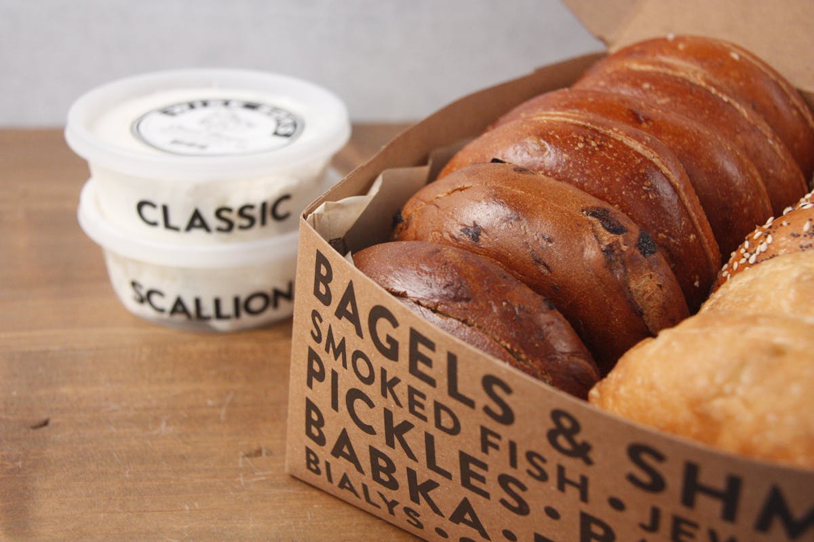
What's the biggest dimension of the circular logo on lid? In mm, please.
72 mm
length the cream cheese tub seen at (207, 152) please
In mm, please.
109 mm
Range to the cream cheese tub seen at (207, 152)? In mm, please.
499 mm
